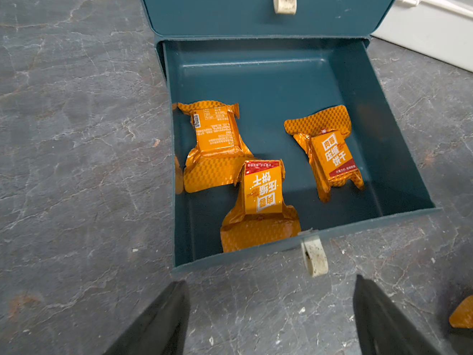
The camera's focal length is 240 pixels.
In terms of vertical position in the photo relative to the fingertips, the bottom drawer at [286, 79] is further up.
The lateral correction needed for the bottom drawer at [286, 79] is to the right.
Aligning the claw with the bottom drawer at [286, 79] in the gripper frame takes 23mm right and 42mm up.
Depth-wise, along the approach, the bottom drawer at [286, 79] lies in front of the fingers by 227mm.
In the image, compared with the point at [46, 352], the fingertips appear higher.
